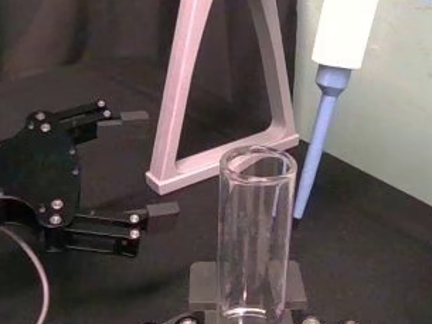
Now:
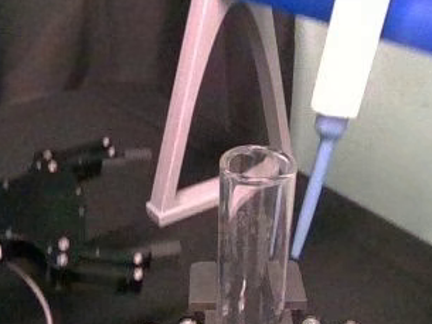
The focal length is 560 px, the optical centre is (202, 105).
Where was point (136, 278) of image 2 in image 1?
[133, 238]
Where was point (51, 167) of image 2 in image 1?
[44, 128]
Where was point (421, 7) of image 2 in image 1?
out of view
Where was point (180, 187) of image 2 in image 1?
[180, 156]
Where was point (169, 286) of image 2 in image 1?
[168, 248]
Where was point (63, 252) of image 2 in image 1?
[56, 211]
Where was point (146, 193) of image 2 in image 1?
[145, 161]
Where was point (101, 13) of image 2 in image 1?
out of view
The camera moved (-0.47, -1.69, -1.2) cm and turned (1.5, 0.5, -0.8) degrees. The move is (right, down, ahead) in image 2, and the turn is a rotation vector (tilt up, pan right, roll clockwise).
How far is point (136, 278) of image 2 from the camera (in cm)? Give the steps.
Same point in image 1: (133, 238)
Lens distortion: small
With the camera's turn undone = (133, 238) rotated by (-1.5, -0.5, 0.8) degrees = (126, 253)
Disparity in y = 253 - 278 = -25 px
Pixels from centre = 253 - 105 = 148 px
Depth = (focal length × move down - pixels from centre × move ahead) / disparity = (560 × (-1.69) - 148 × (-1.2)) / (-25) = (-946.4 - (-177.6)) / (-25) = -768.8 / (-25) = 30.8 cm
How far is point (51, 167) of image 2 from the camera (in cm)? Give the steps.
Same point in image 1: (44, 128)
Lens distortion: small
With the camera's turn undone = (44, 128) rotated by (-1.5, -0.5, 0.8) degrees = (38, 141)
Disparity in y = 141 - 167 = -26 px
Pixels from centre = 141 - 105 = 36 px
Depth = (focal length × move down - pixels from centre × move ahead) / disparity = (560 × (-1.69) - 36 × (-1.2)) / (-26) = (-946.4 - (-43.2)) / (-26) = -903.2 / (-26) = 34.7 cm
